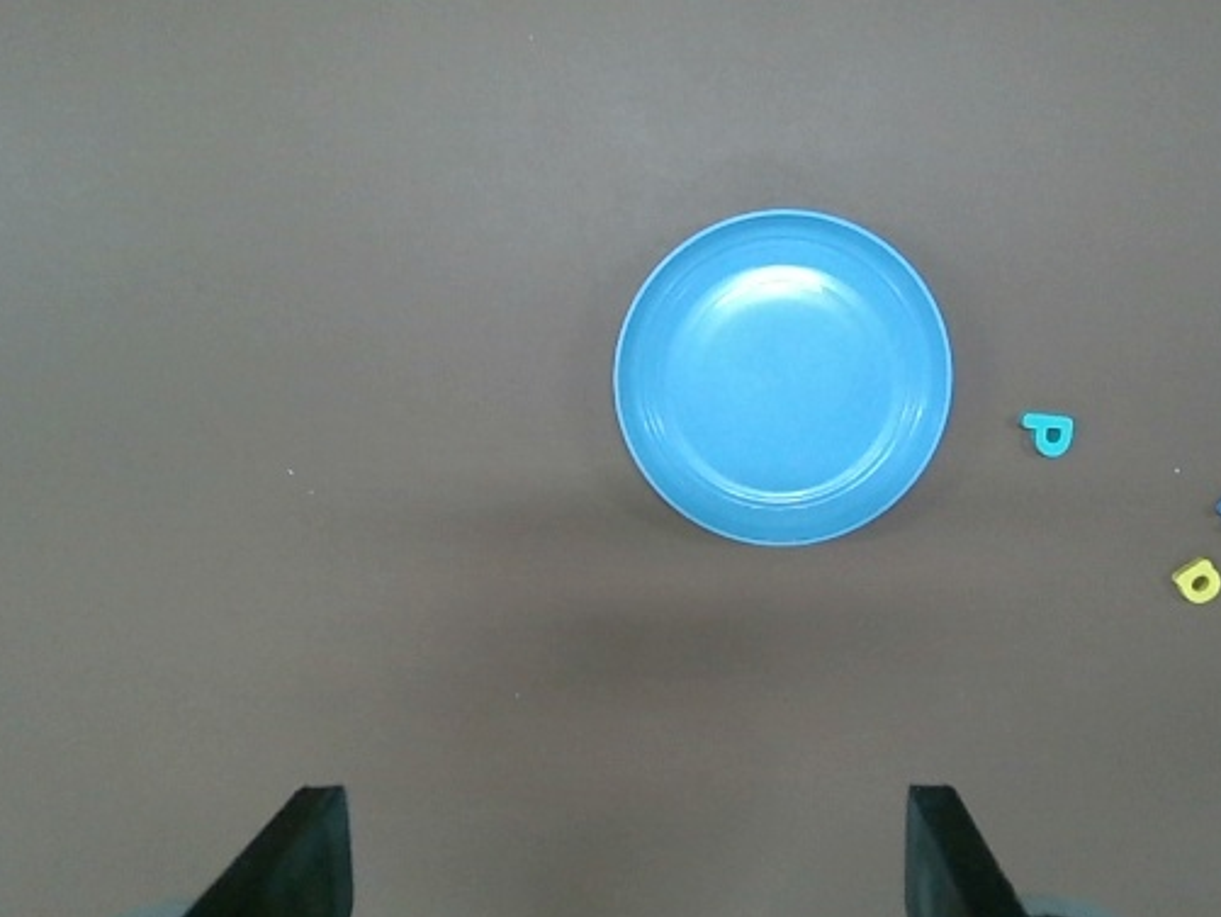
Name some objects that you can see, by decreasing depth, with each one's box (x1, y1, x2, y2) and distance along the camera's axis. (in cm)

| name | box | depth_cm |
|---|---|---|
| yellow letter | [1172, 557, 1221, 606] | 58.8 |
| blue letter | [1022, 414, 1075, 460] | 57.3 |
| blue plate | [615, 209, 953, 545] | 56.9 |

